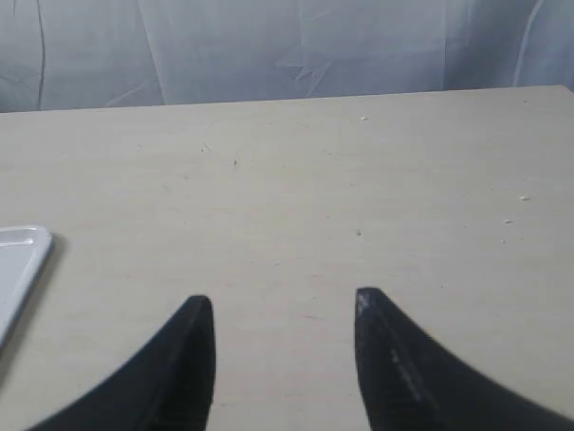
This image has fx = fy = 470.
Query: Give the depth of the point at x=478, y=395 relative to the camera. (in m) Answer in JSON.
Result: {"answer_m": 0.070}
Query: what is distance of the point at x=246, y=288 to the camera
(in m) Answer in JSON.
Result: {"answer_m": 0.358}
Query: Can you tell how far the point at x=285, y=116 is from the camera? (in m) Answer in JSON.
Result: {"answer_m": 0.612}
